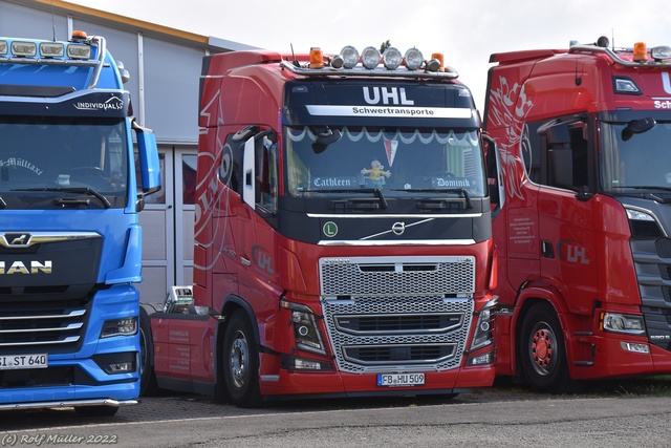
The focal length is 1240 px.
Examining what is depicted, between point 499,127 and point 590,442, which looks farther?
point 499,127

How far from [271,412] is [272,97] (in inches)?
129

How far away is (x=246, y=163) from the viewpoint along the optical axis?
13.0m

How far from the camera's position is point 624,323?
13664mm

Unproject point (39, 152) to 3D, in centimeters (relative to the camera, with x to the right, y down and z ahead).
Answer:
(-284, -68, 1193)

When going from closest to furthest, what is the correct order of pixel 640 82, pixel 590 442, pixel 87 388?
pixel 590 442
pixel 87 388
pixel 640 82

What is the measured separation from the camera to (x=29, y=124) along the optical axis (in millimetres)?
12023

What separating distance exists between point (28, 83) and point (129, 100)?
983 mm

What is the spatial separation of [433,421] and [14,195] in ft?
14.5

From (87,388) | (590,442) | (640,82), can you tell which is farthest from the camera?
(640,82)

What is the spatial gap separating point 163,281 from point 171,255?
50 centimetres

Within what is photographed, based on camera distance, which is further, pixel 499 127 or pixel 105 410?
pixel 499 127

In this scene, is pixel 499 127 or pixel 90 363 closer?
pixel 90 363

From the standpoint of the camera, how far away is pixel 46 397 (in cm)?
1169

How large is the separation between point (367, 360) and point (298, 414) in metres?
1.18

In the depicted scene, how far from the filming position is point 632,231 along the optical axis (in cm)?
1352

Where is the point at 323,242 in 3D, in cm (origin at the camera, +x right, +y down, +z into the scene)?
(-12, 19, 1249)

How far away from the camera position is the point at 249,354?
43.9 feet

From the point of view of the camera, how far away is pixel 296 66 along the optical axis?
1304 cm

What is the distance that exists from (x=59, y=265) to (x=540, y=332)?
6197 mm

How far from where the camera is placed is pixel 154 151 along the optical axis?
12.6m

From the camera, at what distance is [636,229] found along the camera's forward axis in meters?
13.5

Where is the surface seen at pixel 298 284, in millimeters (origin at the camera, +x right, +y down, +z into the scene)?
(-374, 612, 12500)
